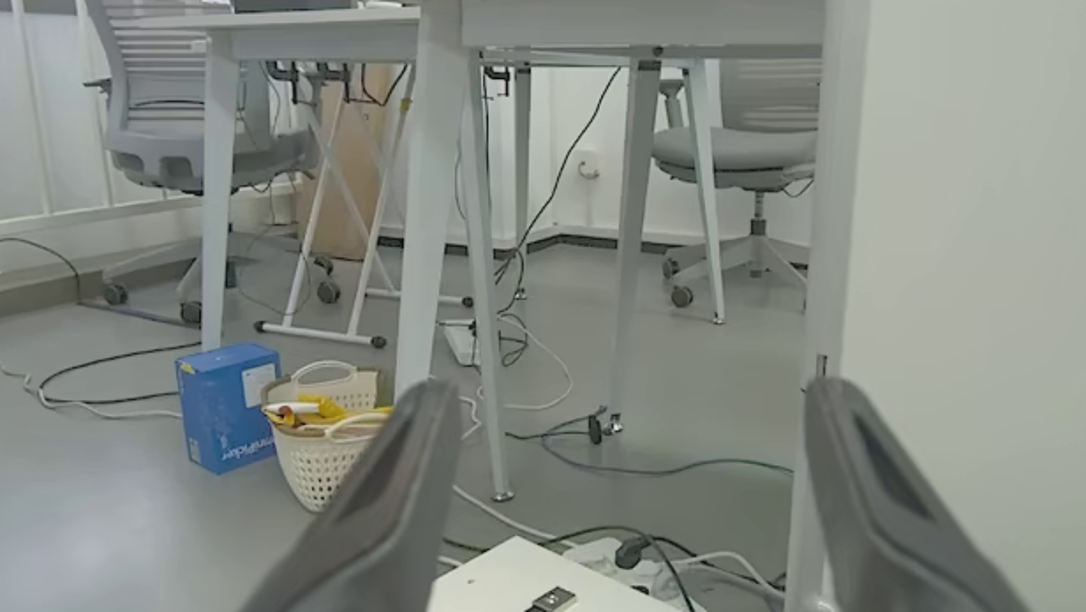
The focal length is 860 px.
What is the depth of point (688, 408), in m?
1.812
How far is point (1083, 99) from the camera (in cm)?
51.7
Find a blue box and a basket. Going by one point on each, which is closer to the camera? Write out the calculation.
Blue box: at (230, 373), depth ≈ 150.0 cm
Basket: at (316, 452), depth ≈ 133.8 cm
Comparison: 133.8 < 150.0
Closer: basket
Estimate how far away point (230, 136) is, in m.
1.510
